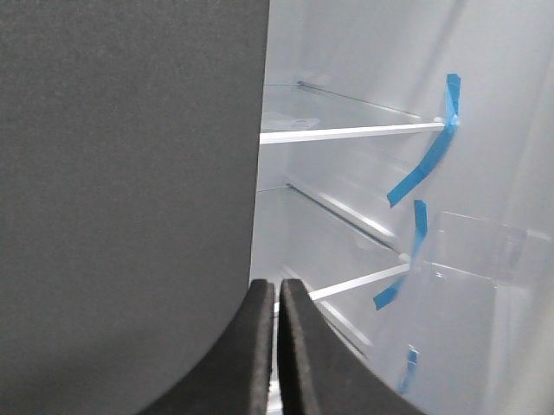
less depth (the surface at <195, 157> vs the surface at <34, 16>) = The surface at <34, 16>.
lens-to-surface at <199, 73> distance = 24 cm.
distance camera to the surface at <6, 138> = 20 cm.
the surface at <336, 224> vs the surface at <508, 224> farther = The surface at <336, 224>.
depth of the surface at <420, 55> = 56 cm.
